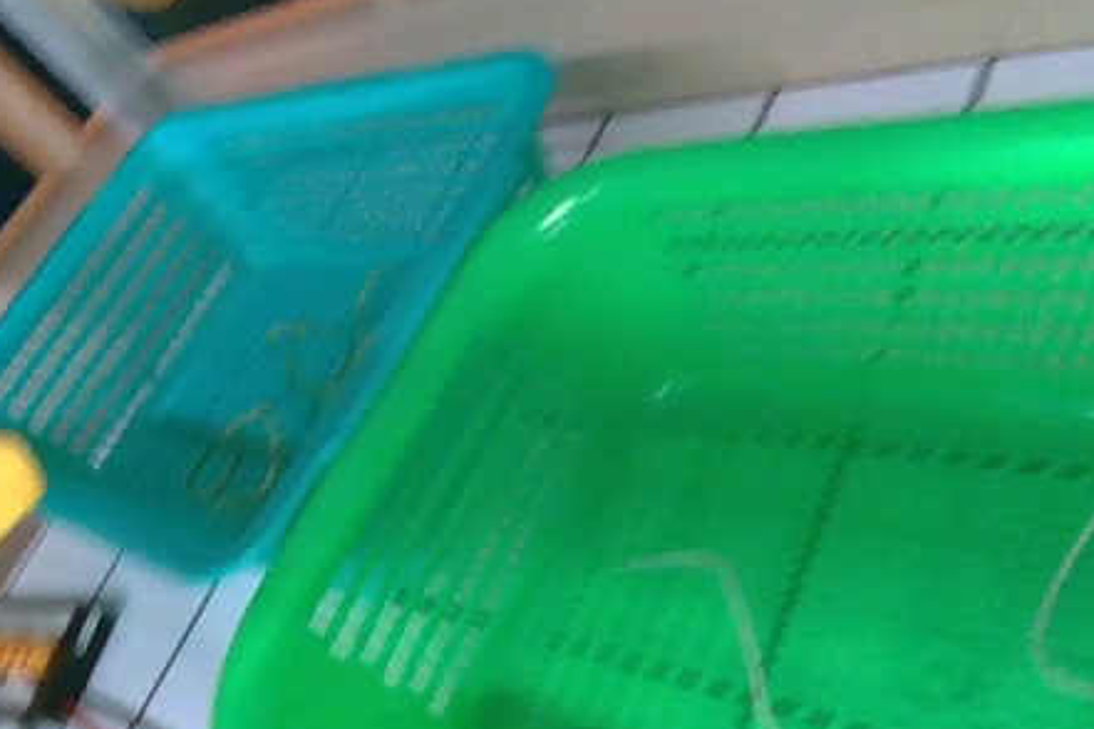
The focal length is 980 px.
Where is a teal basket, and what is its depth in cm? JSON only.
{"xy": [207, 266], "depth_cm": 64.9}
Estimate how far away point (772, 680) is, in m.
0.317
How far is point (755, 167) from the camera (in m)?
0.310
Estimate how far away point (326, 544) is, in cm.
33.2
